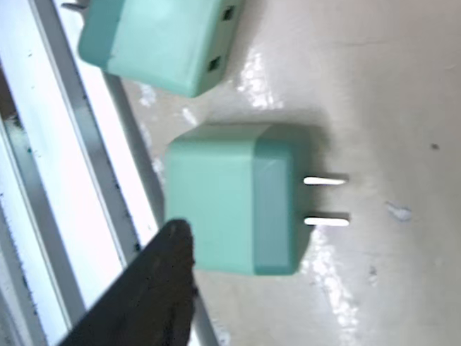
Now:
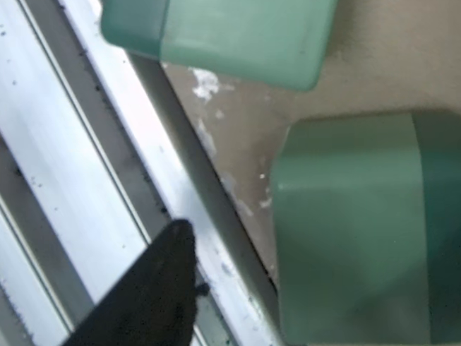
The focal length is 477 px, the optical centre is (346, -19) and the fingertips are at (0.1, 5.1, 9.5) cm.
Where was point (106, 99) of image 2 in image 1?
[88, 105]
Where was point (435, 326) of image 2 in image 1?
[256, 262]
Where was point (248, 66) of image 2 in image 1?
[156, 79]
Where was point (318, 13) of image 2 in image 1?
[196, 48]
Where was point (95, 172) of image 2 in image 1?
[75, 151]
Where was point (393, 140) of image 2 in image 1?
[241, 135]
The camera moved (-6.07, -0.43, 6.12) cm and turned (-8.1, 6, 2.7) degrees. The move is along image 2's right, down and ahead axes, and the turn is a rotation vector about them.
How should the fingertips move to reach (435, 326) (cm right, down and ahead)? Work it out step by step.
In image 1: (256, 262)
Lens distortion: small
With the camera's turn undone = (256, 262) rotated by (8.1, -6, -2.7) degrees = (223, 188)
Disparity in x = 223 − 435 = -212 px
Pixels from centre = 223 − 346 = -123 px
Depth = (focal length × move right − pixels from centre × move ahead) / disparity = (477 × (-6.07) − (-123) × 6.12) / (-212) = (-2895.39 − (-752.76)) / (-212) = -2142.63 / (-212) = 10.1 cm
Right of the camera ≈ 1.9 cm
Down from the camera ≈ 6.8 cm
From the fingertips = (right, down, depth) − fingertips = (1.9, 6.8, 10.1) − (0.1, 5.1, 9.5) = (1.8, 1.7, 0.6) cm
Between the fingers? no
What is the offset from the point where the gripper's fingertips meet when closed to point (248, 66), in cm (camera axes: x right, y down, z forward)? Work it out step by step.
In image 1: (156, 79)
Lens distortion: small
With the camera's turn undone = (156, 79) rotated by (8.1, -6, -2.7) degrees = (104, 23)
Disparity in x = 104 − 248 = -144 px
Pixels from centre = 104 − 346 = -242 px
Depth = (focal length × move right − pixels from centre × move ahead) / disparity = (477 × (-6.07) − (-242) × 6.12) / (-144) = (-2895.39 − (-1481.04)) / (-144) = -1414.35 / (-144) = 9.8 cm
Right of the camera ≈ -2.0 cm
Down from the camera ≈ 1.6 cm
From the fingertips = (right, down, depth) − fingertips = (-2.0, 1.6, 9.8) − (0.1, 5.1, 9.5) = (-2.1, -3.5, 0.3) cm
Between the fingers? no
